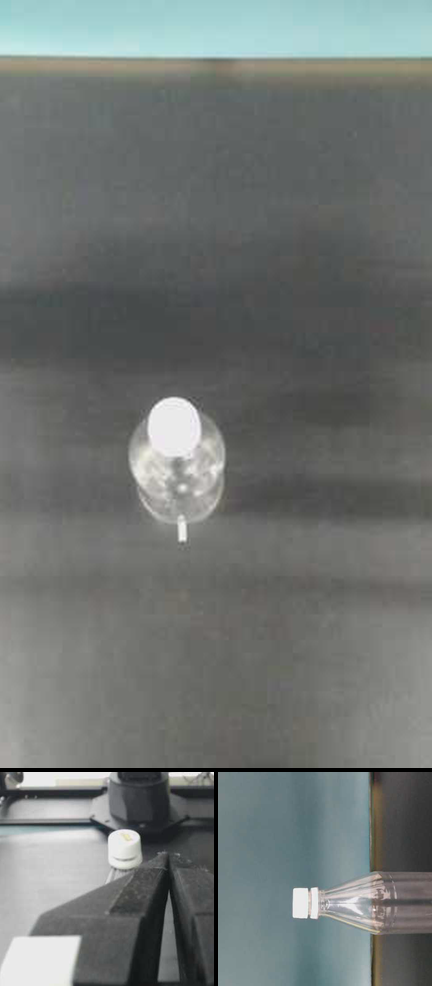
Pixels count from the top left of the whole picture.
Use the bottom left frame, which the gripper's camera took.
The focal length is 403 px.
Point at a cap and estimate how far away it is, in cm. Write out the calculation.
Location: (124, 846)
Edges: (125, 829), (125, 869)
Size in pixels = 869 - 829 = 40 px
True size ~ 4.0 cm
Depth = focal length * true size / size in pixels = 403 * 4.0 / 40 = 40.3 cm
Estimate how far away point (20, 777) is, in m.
1.64
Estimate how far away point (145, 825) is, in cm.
75.3
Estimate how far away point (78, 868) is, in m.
0.69
